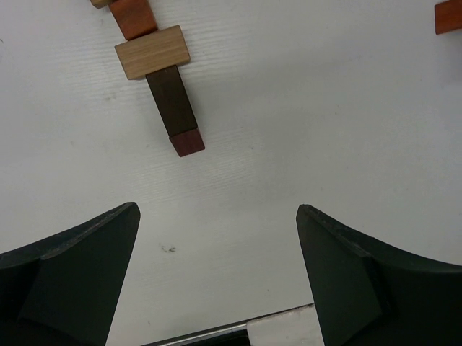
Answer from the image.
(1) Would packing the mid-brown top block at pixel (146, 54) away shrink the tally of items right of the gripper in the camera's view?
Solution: No.
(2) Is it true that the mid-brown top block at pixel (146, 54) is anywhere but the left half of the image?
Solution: No.
